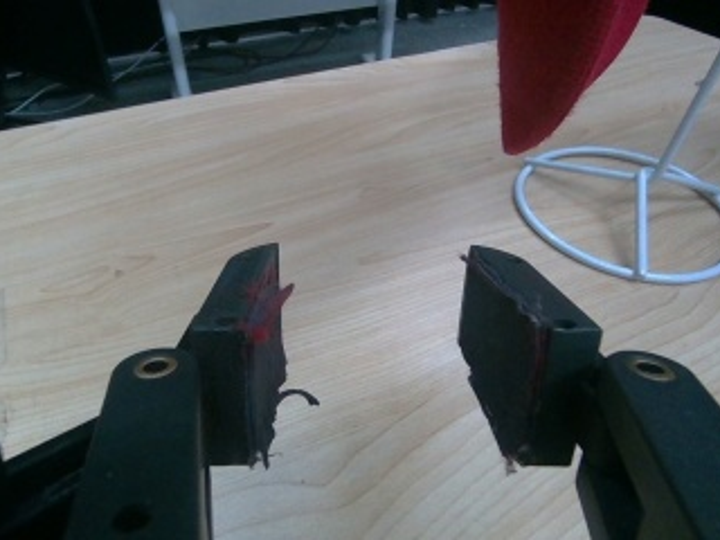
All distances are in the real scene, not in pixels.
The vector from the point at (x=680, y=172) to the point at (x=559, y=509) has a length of 28 cm.
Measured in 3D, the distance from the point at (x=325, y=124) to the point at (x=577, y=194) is 19 cm.
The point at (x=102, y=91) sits 141 cm from the camera.
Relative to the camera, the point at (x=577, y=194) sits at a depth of 34 cm.
